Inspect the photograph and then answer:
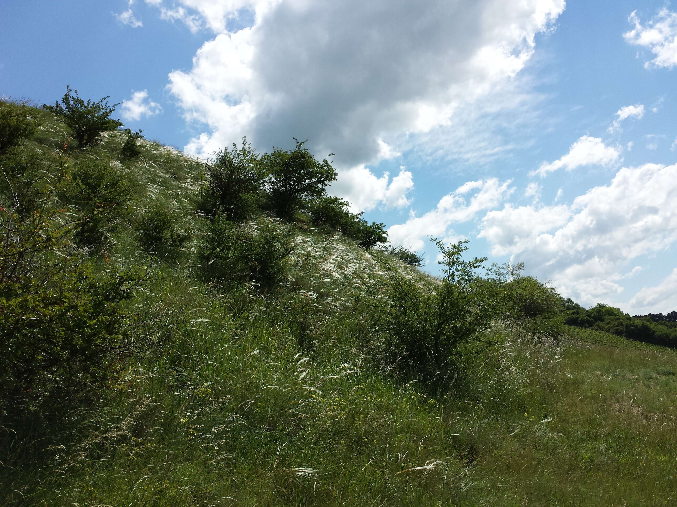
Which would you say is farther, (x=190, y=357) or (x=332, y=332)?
(x=332, y=332)

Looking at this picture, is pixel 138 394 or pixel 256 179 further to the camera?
pixel 256 179

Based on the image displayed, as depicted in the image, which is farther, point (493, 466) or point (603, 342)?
point (603, 342)

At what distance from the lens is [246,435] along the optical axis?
312 cm

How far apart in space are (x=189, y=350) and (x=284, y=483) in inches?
72.9

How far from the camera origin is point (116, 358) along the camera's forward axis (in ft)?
9.48

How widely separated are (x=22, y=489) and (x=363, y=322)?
463cm

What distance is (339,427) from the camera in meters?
3.42

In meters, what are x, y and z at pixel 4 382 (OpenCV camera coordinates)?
(-2.36, 0.91, 2.54)

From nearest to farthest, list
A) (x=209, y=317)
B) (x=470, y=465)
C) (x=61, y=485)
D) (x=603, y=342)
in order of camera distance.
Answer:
(x=61, y=485) → (x=470, y=465) → (x=209, y=317) → (x=603, y=342)

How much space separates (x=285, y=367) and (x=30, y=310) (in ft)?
8.04

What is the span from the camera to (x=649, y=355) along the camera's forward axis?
11391 millimetres

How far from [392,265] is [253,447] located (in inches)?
166

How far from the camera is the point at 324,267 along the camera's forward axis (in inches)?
306

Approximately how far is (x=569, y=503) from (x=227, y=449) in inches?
128

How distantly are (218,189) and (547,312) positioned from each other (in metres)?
13.3

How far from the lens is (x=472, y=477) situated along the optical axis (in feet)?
11.0

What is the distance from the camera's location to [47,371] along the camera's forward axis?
266cm

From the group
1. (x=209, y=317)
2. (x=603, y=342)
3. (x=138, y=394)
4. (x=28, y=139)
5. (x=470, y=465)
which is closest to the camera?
(x=138, y=394)

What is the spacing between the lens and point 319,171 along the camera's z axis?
13.5 meters

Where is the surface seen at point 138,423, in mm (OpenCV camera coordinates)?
(-1595, 1356, 2859)

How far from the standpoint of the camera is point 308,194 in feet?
45.3

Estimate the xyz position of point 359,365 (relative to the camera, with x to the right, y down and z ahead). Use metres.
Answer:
(0.28, 1.53, 4.87)
